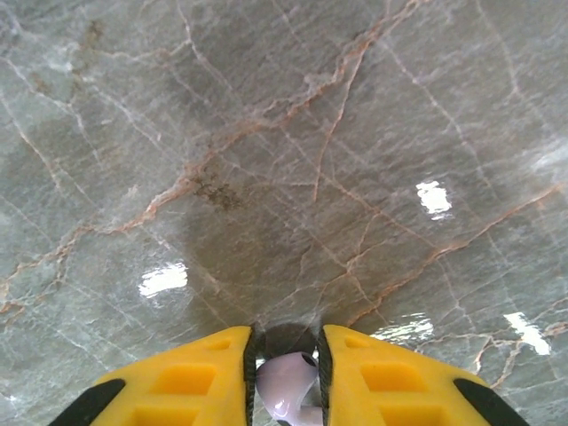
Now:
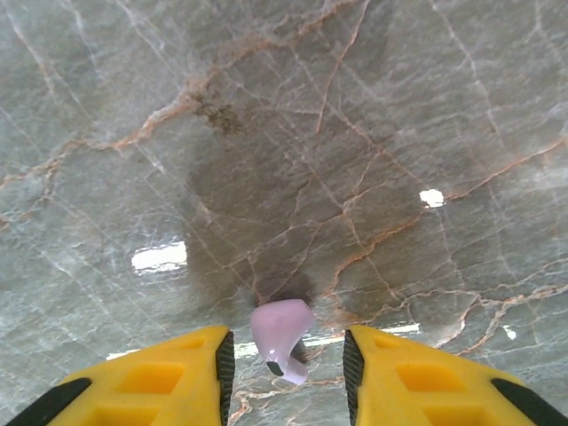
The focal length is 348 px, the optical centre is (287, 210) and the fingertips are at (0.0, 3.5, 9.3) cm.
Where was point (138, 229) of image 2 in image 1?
[149, 302]
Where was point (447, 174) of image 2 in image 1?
[445, 228]
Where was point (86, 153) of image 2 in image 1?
[94, 237]
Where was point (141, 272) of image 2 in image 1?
[155, 341]
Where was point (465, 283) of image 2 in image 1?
[476, 327]
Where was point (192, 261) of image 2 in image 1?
[204, 328]
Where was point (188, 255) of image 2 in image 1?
[200, 322]
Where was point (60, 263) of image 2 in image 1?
[76, 339]
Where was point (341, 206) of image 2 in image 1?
[344, 266]
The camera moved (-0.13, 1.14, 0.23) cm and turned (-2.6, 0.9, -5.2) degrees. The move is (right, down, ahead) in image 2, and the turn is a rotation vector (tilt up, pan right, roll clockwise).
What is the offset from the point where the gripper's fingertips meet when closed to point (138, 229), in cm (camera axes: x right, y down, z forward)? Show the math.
In image 1: (149, 302)
Lens distortion: small
With the camera's turn undone = (149, 302) rotated by (2.6, -0.9, 5.2) degrees = (137, 273)
Disparity in y = 273 - 229 = 44 px
Pixels from centre = 273 - 210 = 63 px
Depth = (focal length * move down - pixels from centre * move ahead) / disparity = (348 * 1.14 - 63 * 0.23) / 44 = (396.72 - 14.49) / 44 = 382.23 / 44 = 8.7 cm
Right of the camera = (x - centre x) * depth / focal length = (138 - 287) * 8.7 / 348 = -3.7 cm
Down from the camera = (y - centre y) * depth / focal length = (229 - 210) * 8.7 / 348 = 0.5 cm
From the fingertips = (right, down, depth) - fingertips = (-3.7, 0.5, 8.7) - (0.0, 3.5, 9.3) = (-3.7, -3.0, -0.6) cm
Between the fingers? no
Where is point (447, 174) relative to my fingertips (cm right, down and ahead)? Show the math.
In image 1: (445, 228)
Lens distortion: small
With the camera's turn undone = (445, 228) rotated by (2.6, -0.9, 5.2) degrees = (437, 226)
Disparity in y = 226 - 174 = 52 px
Pixels from centre = 226 - 210 = 16 px
Depth = (focal length * move down - pixels from centre * move ahead) / disparity = (348 * 1.14 - 16 * 0.23) / 52 = (396.72 - 3.68) / 52 = 393.04 / 52 = 7.6 cm
Right of the camera = (x - centre x) * depth / focal length = (447 - 287) * 7.6 / 348 = 3.5 cm
Down from the camera = (y - centre y) * depth / focal length = (174 - 210) * 7.6 / 348 = -0.8 cm
From the fingertips = (right, down, depth) - fingertips = (3.5, -0.8, 7.6) - (0.0, 3.5, 9.3) = (3.5, -4.3, -1.7) cm
Between the fingers? no
